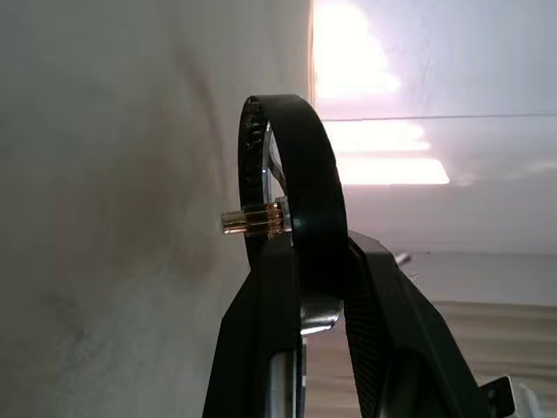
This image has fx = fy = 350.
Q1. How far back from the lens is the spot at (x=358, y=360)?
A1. ~3.0 inches

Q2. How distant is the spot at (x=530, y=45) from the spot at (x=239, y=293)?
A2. ~41.3 inches

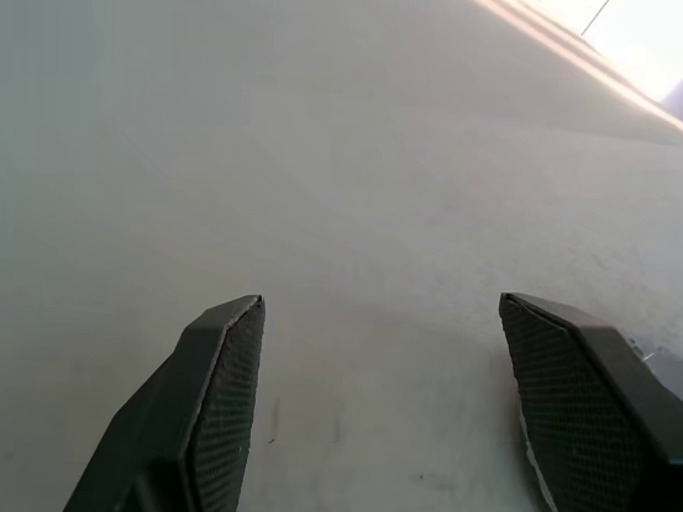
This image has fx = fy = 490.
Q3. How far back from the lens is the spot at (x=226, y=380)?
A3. ~2.9 inches

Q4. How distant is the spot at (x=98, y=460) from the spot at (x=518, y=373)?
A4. ~3.0 inches

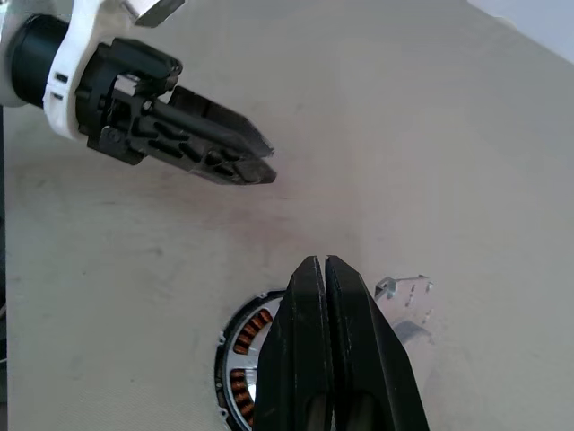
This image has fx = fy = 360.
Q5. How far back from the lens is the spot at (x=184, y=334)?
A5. ~8.0 inches

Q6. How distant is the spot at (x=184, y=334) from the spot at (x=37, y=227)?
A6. ~5.1 inches

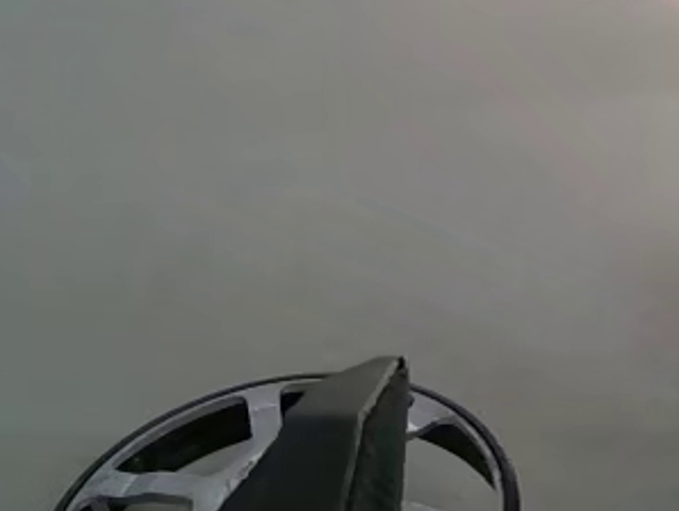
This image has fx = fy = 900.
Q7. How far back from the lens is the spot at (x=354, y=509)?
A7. ~2.8 inches

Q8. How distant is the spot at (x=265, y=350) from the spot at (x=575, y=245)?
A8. ~5.1 inches

